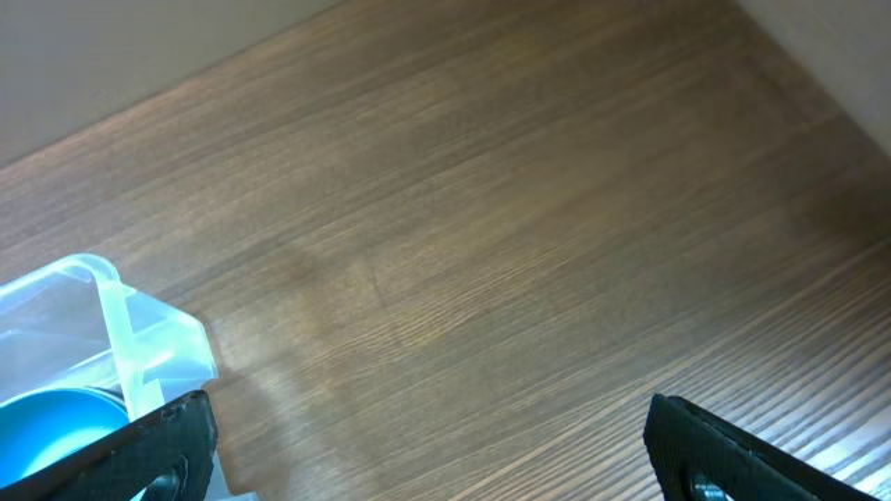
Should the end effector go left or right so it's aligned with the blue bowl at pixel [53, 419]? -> Pretty sure it's left.
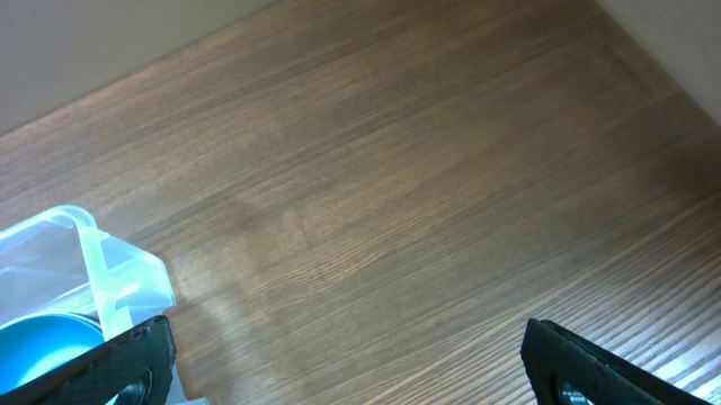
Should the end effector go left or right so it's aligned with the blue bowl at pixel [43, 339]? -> Pretty sure it's left.
